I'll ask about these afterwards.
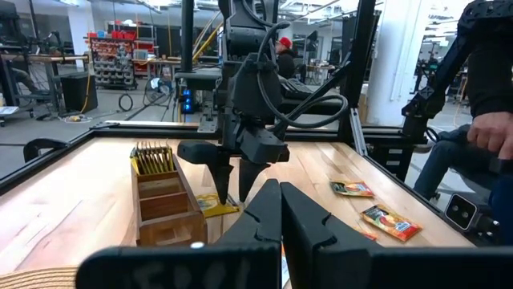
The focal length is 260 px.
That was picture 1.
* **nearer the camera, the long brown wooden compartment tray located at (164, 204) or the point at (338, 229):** the point at (338, 229)
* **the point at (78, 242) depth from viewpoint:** 37.5 centimeters
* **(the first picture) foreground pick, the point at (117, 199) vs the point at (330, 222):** the point at (330, 222)
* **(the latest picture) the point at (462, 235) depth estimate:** 45.7 centimeters
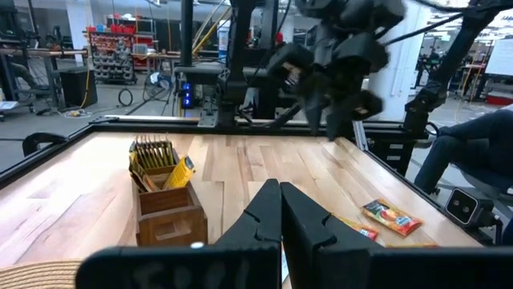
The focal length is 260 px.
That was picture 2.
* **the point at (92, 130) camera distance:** 79.6 centimeters
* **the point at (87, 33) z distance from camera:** 408.4 centimeters
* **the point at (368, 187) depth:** 58.3 centimeters
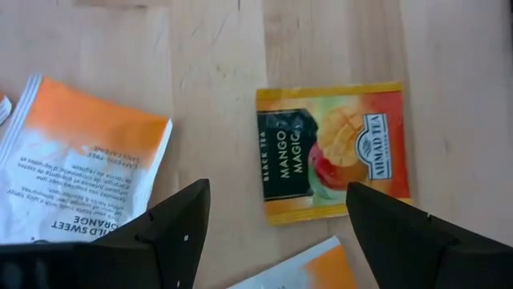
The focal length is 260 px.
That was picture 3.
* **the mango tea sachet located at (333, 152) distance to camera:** 13.2 centimeters
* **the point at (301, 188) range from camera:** 13.0 centimeters
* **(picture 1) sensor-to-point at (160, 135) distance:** 85.4 centimeters
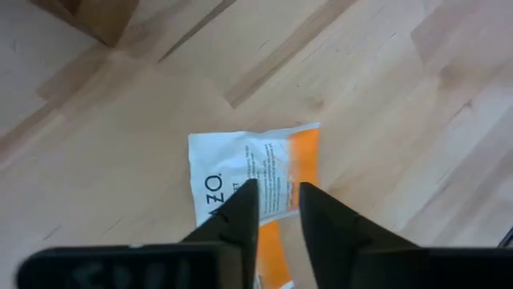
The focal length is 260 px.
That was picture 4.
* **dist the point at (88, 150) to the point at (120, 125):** 1.9 centimeters
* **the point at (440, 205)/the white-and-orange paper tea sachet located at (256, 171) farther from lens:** the point at (440, 205)
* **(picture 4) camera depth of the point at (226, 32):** 13.9 centimeters
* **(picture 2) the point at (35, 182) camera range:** 49.8 centimeters
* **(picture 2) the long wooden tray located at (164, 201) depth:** 37.4 centimeters
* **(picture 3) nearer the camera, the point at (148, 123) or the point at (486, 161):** the point at (148, 123)
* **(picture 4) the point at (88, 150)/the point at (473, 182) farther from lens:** the point at (473, 182)
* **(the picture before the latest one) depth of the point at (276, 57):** 13.1 centimeters
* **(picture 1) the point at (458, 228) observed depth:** 46.8 centimeters
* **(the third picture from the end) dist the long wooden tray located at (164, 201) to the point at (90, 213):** 15.6 centimeters
